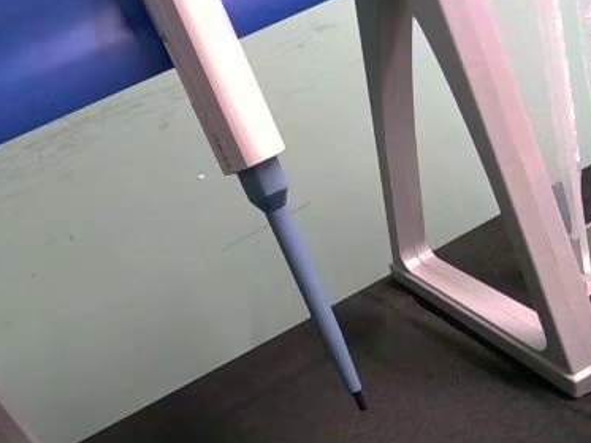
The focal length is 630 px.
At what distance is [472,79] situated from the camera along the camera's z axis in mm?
274

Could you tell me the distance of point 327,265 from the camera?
0.779m

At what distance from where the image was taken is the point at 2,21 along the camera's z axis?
22.6cm

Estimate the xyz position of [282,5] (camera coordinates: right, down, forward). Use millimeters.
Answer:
(-6, -86, 256)

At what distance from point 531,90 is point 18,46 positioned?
0.655m

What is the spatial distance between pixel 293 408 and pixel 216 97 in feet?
0.670

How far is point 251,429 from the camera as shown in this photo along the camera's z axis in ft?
1.145

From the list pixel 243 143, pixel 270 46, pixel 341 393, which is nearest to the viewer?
pixel 243 143

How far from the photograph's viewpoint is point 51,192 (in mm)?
614

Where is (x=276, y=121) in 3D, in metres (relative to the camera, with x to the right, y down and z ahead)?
(-0.023, -0.112, 0.711)

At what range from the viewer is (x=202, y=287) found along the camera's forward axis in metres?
0.707

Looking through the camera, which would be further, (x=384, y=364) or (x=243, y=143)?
(x=384, y=364)

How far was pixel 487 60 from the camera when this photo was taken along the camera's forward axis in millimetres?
274

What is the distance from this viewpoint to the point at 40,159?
0.604 meters

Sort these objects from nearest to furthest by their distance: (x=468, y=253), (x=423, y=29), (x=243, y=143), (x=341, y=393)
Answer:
(x=243, y=143)
(x=423, y=29)
(x=341, y=393)
(x=468, y=253)

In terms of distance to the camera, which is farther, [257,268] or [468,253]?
[257,268]

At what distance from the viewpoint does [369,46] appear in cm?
33.8

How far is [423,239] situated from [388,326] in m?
0.067

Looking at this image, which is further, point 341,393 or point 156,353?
point 156,353

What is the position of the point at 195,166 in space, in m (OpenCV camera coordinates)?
(-0.109, -0.059, 0.676)

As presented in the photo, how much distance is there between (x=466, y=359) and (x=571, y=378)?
0.058 meters

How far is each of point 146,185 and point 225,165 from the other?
44.6 cm

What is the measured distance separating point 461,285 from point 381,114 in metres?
0.113
